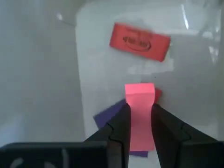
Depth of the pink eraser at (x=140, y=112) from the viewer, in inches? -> Around 4.0 in
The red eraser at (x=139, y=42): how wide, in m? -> Around 0.020 m
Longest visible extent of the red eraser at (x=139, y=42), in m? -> Around 0.048 m
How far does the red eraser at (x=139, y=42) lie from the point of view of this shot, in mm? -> Around 123 mm
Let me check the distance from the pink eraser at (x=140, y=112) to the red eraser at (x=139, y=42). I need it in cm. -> Around 5.7 cm
